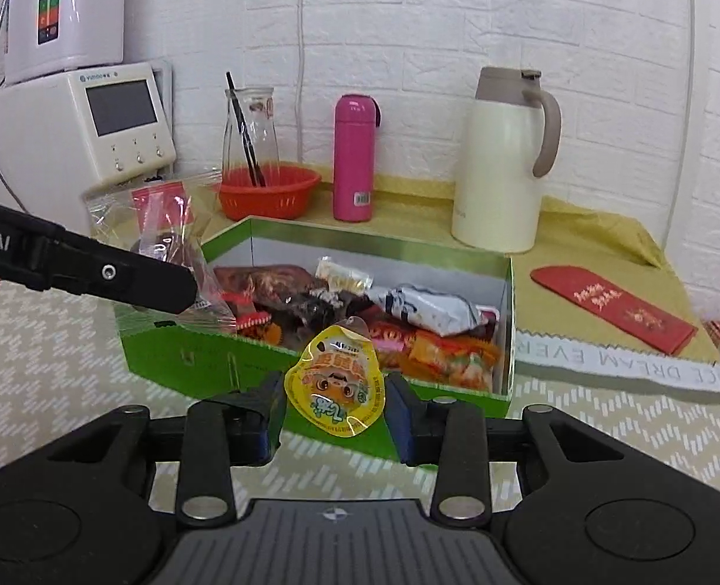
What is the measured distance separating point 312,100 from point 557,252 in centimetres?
47.5

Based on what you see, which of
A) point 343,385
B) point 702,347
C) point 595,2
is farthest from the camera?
point 595,2

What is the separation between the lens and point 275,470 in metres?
0.25

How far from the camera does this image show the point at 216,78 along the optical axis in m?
0.73

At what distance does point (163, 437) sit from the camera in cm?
8.5

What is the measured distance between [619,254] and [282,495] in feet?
2.02

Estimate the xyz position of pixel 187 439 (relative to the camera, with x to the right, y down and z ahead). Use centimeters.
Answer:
(-3.3, 2.9, 7.7)

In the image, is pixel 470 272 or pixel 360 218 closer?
pixel 470 272

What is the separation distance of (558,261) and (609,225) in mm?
138

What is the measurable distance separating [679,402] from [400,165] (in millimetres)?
555

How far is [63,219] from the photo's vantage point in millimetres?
694

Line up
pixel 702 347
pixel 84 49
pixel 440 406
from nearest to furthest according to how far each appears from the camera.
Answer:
pixel 440 406 → pixel 702 347 → pixel 84 49

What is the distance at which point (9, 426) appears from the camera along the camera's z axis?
9.36 inches

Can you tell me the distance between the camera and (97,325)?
0.37 metres

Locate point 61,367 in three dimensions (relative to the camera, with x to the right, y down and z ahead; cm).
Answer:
(-25.4, 6.7, 30.9)

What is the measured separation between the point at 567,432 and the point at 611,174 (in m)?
0.67

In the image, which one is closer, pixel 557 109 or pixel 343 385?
pixel 343 385

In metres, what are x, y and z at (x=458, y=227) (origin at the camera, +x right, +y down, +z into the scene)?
(0.144, -0.094, 0.625)

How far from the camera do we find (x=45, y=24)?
0.54 m

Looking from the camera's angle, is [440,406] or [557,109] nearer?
[440,406]

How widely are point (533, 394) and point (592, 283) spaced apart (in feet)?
0.84

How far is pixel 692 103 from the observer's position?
0.50 meters

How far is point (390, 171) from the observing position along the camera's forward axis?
0.72m
